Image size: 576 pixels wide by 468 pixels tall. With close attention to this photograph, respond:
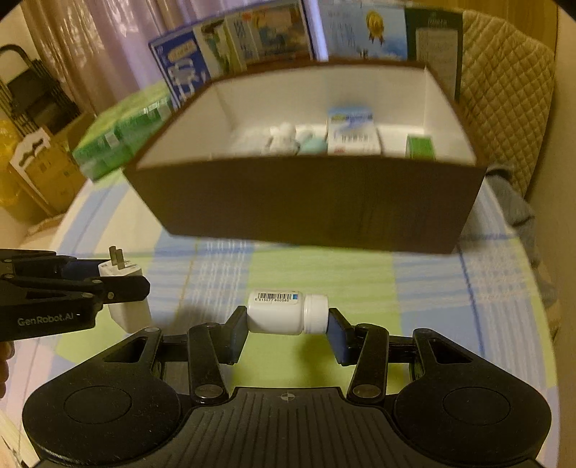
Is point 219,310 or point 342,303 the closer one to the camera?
point 342,303

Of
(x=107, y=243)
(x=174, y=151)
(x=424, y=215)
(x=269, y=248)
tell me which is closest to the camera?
(x=424, y=215)

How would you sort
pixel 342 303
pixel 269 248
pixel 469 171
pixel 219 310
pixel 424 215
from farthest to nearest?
1. pixel 269 248
2. pixel 219 310
3. pixel 342 303
4. pixel 424 215
5. pixel 469 171

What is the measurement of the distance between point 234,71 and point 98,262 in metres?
0.384

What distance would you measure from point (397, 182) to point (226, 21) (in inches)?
15.05

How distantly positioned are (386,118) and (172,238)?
0.362 meters

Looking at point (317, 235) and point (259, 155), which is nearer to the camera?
point (259, 155)

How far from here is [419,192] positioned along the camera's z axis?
18.3 cm

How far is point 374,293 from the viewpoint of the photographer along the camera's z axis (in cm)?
23.6

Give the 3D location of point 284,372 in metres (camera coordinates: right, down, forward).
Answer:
(-0.003, 0.104, 0.211)

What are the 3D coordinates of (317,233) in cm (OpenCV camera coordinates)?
(2.9, -1.6, 25.8)

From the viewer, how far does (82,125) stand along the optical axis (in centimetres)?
85.6

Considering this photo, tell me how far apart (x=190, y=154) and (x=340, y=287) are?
275mm

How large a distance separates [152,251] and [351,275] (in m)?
0.256

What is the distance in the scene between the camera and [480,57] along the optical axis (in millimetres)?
348

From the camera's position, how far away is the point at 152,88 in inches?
20.67

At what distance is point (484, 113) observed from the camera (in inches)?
17.58

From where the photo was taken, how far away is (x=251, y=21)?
30.9cm

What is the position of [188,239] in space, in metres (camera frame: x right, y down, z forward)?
(-0.126, -0.013, 0.327)

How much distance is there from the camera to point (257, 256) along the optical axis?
0.952 ft

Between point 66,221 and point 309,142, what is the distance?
534mm

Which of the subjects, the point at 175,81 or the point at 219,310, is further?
the point at 175,81

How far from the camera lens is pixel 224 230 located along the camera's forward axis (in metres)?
0.294
